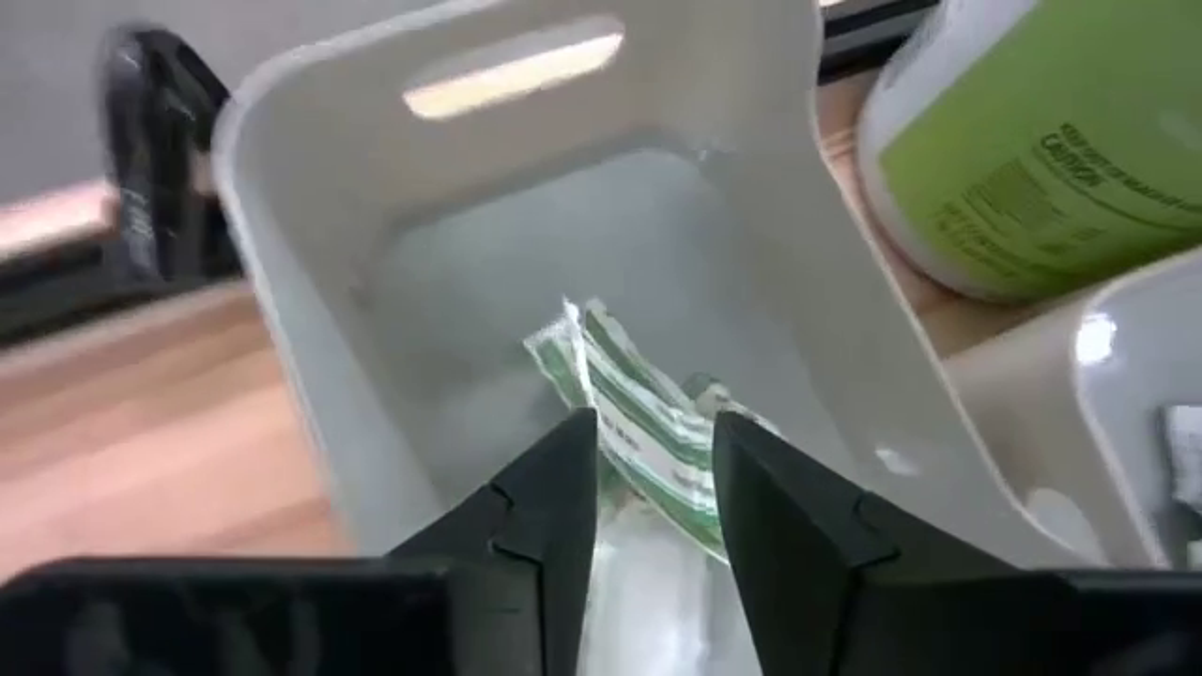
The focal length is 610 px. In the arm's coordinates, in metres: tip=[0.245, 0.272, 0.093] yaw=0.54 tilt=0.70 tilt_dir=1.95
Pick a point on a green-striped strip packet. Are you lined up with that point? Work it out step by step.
Green-striped strip packet: pixel (637, 423)
Spot straight below the gripper: (614, 485)
Gap right in the picture ≈ 0.006 m
Gap up in the picture ≈ 0.016 m
Picture right, in the arm's axes = (cos(yaw), sin(yaw)) = (cos(0.54), sin(0.54)) = (0.858, 0.514)
Picture up, in the arm's axes = (-sin(yaw), cos(yaw)) = (-0.514, 0.858)
Move = gap right × picture right + gap up × picture up = 0.006 × (0.858, 0.514) + 0.016 × (-0.514, 0.858) = (-0.003, 0.017) m
Target = tip + move = (0.245, 0.272) + (-0.003, 0.017) = (0.242, 0.289) m
Length of the move = √((-0.003)² + 0.017²) = 0.017 m
Lined up (within 0.02 m)? 0.017 < 0.02, so yes
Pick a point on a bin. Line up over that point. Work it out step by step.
Bin: pixel (357, 205)
Spot straight below the gripper: (614, 485)
Gap right in the picture ≈ -0.071 m
Gap up in the picture ≈ 0.070 m
Picture right, in the arm's axes = (cos(yaw), sin(yaw)) = (cos(0.54), sin(0.54)) = (0.858, 0.514)
Picture up, in the arm's axes = (-sin(yaw), cos(yaw)) = (-0.514, 0.858)
Move = gap right × picture right + gap up × picture up = -0.071 × (0.858, 0.514) + 0.070 × (-0.514, 0.858) = (-0.097, 0.024) m
Target = tip + move = (0.245, 0.272) + (-0.097, 0.024) = (0.148, 0.296) m
Length of the move = √((-0.097)² + 0.024²) = 0.100 m
Lined up before the move (within 0.02 m)? 0.100 ≥ 0.02, so no
